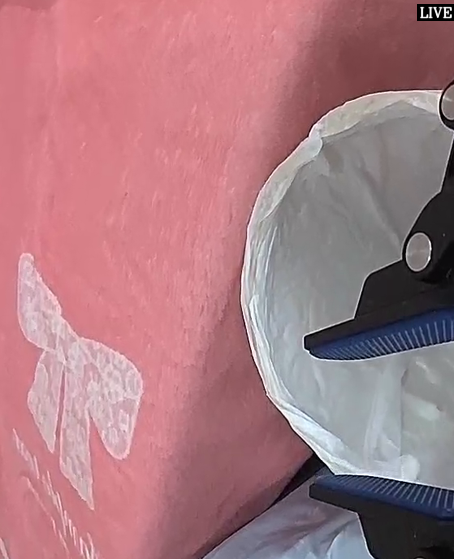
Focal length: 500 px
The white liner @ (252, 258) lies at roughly 0.348 metres from the camera.
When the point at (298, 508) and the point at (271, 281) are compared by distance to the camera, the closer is the point at (271, 281).
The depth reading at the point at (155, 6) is 0.365 metres.
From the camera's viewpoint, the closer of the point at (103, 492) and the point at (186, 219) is the point at (186, 219).
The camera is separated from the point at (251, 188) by 0.332 metres.
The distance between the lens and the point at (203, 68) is 0.339 metres.
